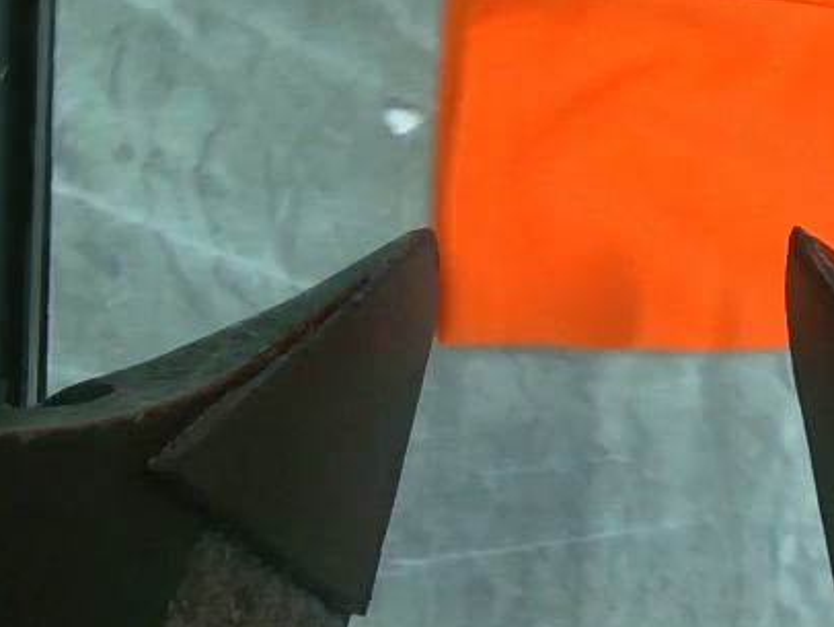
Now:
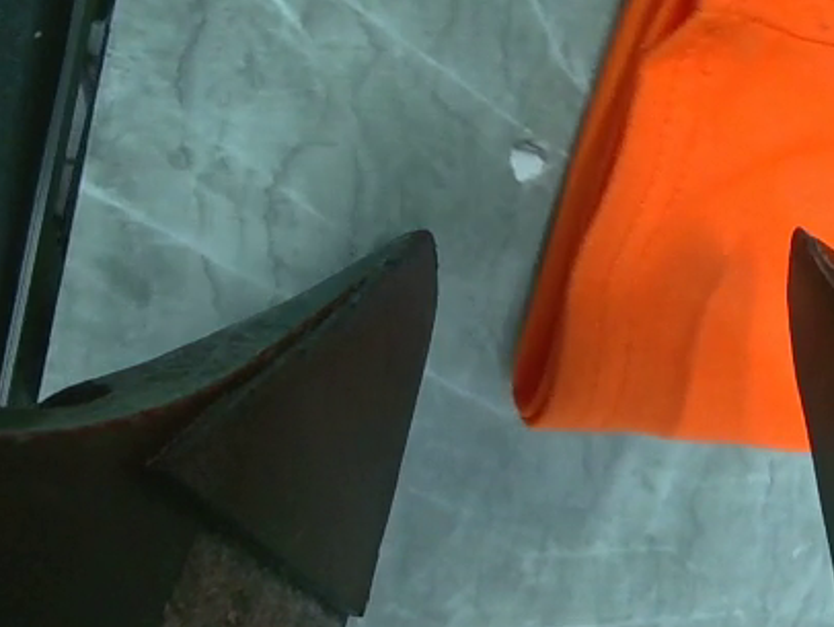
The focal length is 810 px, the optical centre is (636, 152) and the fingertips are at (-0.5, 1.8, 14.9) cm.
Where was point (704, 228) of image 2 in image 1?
[560, 157]
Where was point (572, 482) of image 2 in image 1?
[511, 399]
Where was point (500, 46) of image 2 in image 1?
[357, 28]
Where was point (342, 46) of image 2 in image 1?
[231, 47]
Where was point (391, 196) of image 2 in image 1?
[295, 161]
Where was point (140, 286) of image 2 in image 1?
[110, 261]
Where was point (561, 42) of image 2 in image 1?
[408, 15]
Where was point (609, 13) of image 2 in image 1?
out of view
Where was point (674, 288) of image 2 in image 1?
[549, 213]
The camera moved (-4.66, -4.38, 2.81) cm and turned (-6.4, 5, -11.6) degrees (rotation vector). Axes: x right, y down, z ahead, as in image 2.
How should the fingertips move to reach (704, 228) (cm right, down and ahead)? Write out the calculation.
In image 1: (560, 157)
Lens distortion: small
Corrected for the turn = (560, 157) rotated by (6.4, -5, 11.6) degrees = (497, 43)
Disparity in x = 497 - 704 = -207 px
Pixels from centre = 497 - 636 = -139 px
Depth = (focal length × move right - pixels from centre × move ahead) / disparity = (810 × (-4.66) - (-139) × 2.81) / (-207) = (-3774.6 - (-390.59)) / (-207) = -3384.01 / (-207) = 16.3 cm
Right of the camera = (x - centre x) × depth / focal length = (704 - 636) × 16.3 / 810 = 1.4 cm
Down from the camera = (y - centre y) × depth / focal length = (228 - 152) × 16.3 / 810 = 1.5 cm
Offset = (right, down, depth) - fingertips = (1.4, 1.5, 16.3) - (-0.5, 1.8, 14.9) = (1.9, -0.3, 1.4) cm
Between the fingers? maybe
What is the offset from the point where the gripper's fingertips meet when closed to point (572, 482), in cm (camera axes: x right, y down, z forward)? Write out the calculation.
In image 1: (511, 399)
Lens distortion: small
Corrected for the turn = (511, 399) rotated by (6.4, -5, 11.6) degrees = (404, 271)
Disparity in y = 271 - 482 = -211 px
Pixels from centre = 271 - 152 = 119 px
Depth = (focal length × move down - pixels from centre × move ahead) / disparity = (810 × (-4.38) - 119 × 2.81) / (-211) = (-3547.8 - 334.39) / (-211) = -3882.19 / (-211) = 18.4 cm
Right of the camera = (x - centre x) × depth / focal length = (572 - 636) × 18.4 / 810 = -1.5 cm
Down from the camera = (y - centre y) × depth / focal length = (482 - 152) × 18.4 / 810 = 7.5 cm
Offset = (right, down, depth) - fingertips = (-1.5, 7.5, 18.4) - (-0.5, 1.8, 14.9) = (-1.0, 5.7, 3.5) cm
Between the fingers? no
